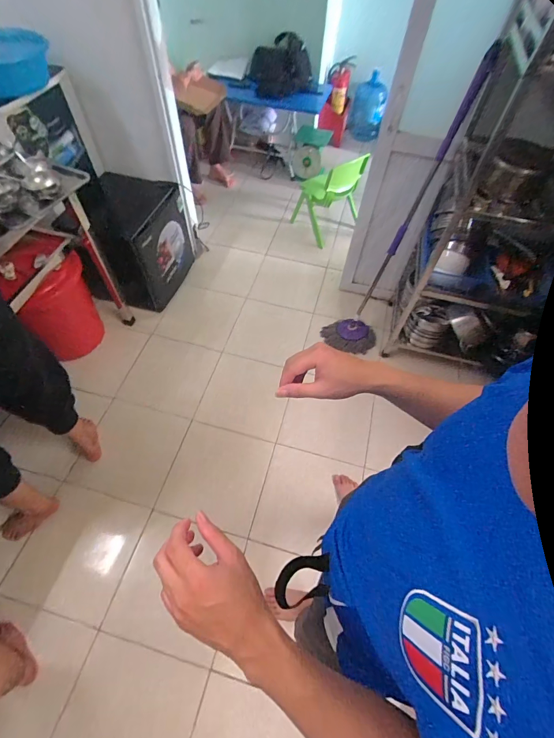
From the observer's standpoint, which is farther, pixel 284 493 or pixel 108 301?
pixel 108 301

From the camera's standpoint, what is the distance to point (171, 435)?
60.09 inches

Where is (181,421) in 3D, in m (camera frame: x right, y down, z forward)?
(-0.430, 0.238, 1.559)

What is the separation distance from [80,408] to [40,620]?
78.6cm

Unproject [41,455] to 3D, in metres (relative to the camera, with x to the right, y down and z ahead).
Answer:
(-0.944, 0.348, 1.386)

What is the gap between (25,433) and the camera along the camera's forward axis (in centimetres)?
137.3

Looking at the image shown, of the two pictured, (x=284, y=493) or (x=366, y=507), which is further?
(x=284, y=493)

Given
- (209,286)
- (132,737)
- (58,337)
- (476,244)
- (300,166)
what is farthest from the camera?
(300,166)

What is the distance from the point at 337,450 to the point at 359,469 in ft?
0.398

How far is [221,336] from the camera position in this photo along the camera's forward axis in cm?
186.5

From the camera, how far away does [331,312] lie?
1986mm

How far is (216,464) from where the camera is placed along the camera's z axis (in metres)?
1.494

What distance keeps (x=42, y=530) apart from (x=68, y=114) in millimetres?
1709

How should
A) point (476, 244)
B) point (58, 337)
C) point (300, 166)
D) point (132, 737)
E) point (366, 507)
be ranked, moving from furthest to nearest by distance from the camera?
point (300, 166) → point (58, 337) → point (476, 244) → point (132, 737) → point (366, 507)

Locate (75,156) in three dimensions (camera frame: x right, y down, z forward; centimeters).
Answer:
(-93.6, -98.6, 160.5)

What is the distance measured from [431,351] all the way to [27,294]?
186.2 centimetres

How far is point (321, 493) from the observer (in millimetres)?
1443

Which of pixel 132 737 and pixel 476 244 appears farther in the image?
pixel 476 244

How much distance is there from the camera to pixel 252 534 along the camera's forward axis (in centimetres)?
134.8

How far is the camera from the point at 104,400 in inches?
63.16

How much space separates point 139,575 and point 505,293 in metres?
1.797

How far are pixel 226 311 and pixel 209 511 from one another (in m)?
1.046

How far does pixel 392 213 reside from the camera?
1.751 m
